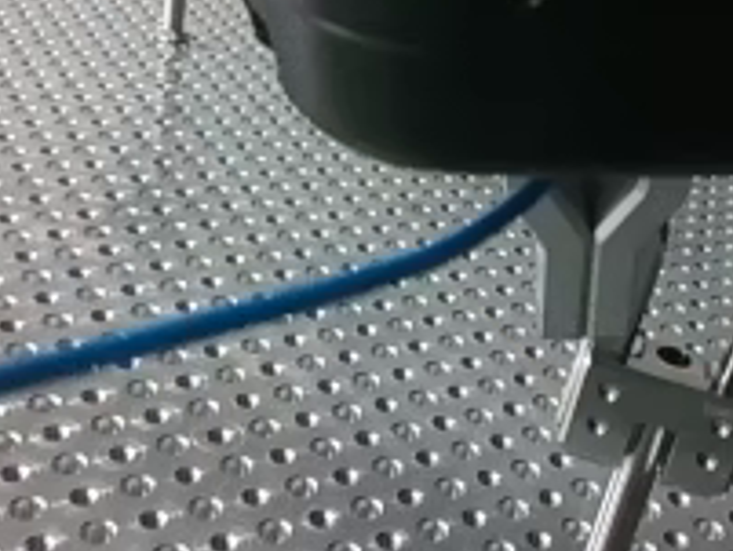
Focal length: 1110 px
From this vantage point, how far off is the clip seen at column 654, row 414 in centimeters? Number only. 17.8
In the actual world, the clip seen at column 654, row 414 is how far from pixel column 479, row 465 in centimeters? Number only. 17.4
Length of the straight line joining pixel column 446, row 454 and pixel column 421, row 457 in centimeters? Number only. 0.8
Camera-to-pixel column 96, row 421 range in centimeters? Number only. 34.0
